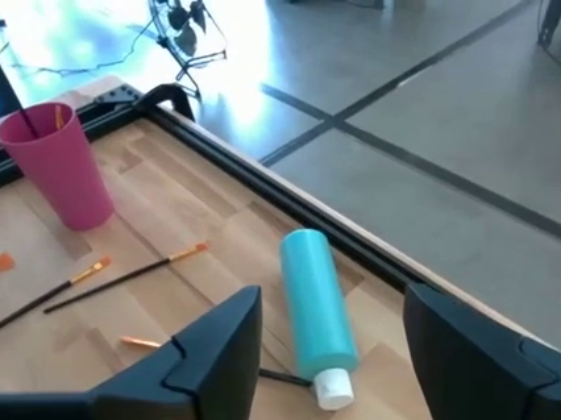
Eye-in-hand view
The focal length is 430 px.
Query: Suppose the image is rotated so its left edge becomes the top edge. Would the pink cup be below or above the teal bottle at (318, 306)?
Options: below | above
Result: above
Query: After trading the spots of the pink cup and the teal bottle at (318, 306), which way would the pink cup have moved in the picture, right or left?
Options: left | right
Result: right
